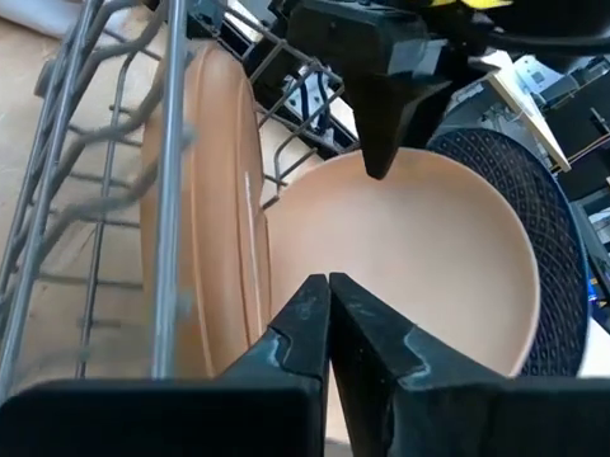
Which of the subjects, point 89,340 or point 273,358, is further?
point 89,340

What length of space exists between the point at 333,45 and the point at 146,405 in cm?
16.7

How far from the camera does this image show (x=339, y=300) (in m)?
0.087

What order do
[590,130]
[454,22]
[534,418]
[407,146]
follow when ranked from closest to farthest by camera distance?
[534,418] → [454,22] → [407,146] → [590,130]

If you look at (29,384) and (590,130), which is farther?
(590,130)

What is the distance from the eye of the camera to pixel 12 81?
0.905 ft

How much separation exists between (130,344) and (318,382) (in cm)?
22.0

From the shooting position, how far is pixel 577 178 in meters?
3.524

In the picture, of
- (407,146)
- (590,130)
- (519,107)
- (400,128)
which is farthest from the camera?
(590,130)

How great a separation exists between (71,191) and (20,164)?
0.034 m

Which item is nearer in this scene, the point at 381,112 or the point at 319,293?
the point at 319,293

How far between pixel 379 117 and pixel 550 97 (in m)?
4.487

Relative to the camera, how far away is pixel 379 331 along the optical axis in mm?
73

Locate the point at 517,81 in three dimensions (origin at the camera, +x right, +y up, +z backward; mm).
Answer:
(991, 685, -1970)

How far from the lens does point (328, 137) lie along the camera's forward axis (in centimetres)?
54.1

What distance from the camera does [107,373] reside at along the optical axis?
0.743ft

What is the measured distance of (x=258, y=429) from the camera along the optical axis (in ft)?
0.115

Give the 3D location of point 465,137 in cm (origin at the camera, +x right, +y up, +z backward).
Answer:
(10.3, 5.9, -27.2)

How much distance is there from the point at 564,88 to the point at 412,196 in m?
4.495

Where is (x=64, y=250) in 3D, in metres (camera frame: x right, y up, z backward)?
(-0.148, -0.014, -0.245)

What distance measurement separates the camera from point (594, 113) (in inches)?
144.13

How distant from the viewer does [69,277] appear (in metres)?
0.239

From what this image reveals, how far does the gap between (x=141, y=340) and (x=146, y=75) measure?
0.838ft
